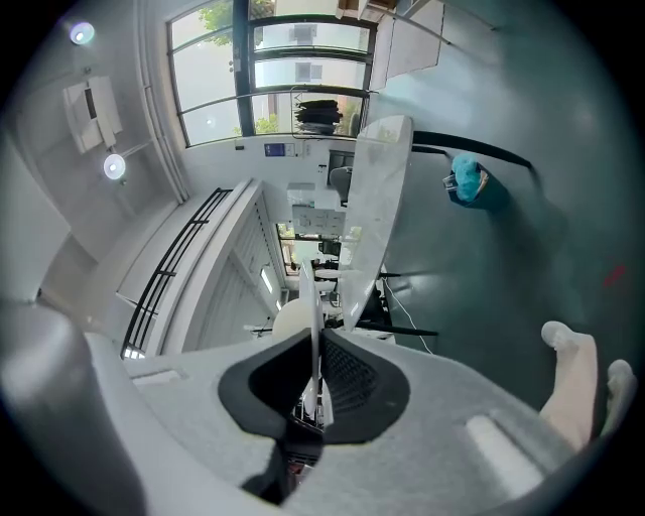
Find the real distance, not the image one, between pixel column 449, row 192 and pixel column 301, row 158.

3.33 metres

How far would I have to move to get from pixel column 347, row 280 to pixel column 189, row 311 in a straight line?

1.92 metres

Is it pixel column 301, row 158 or pixel column 449, row 192 that's closer to the camera?

pixel column 449, row 192

Between pixel column 238, row 266 and pixel column 347, row 280, which is at greater depth?

pixel column 238, row 266

Depth-wise, pixel column 327, row 168 or pixel column 189, row 311: which comes first?

pixel column 189, row 311

Estimate the distance from the camera to pixel column 308, row 224.

4.07 metres

How far is pixel column 238, row 266 from pixel column 327, row 168?

2.95 metres

